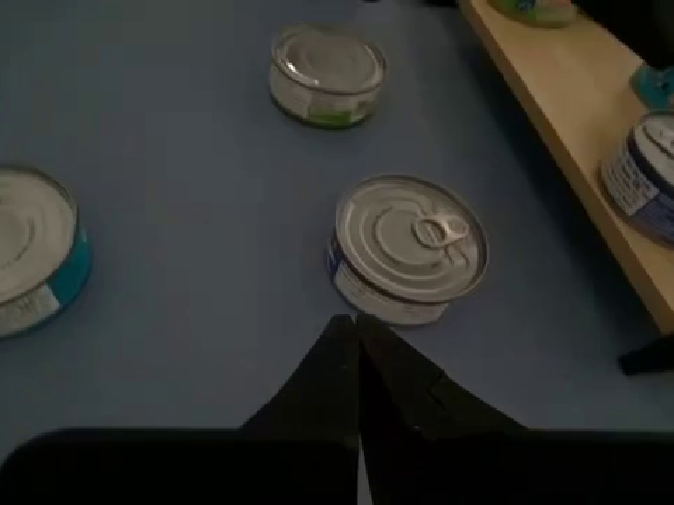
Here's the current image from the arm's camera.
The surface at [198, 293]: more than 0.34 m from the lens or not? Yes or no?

no

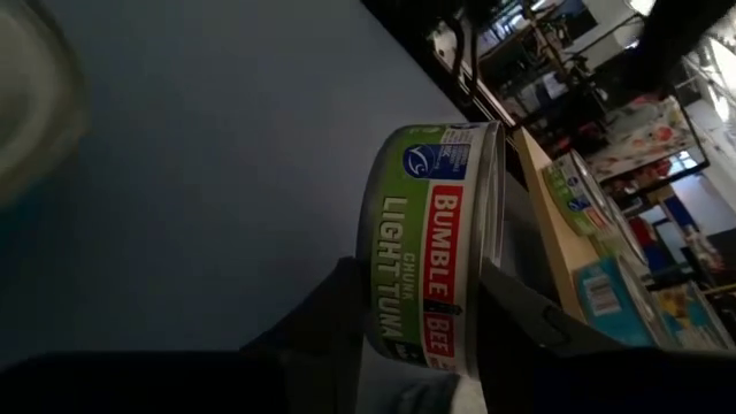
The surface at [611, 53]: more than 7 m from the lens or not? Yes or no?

no

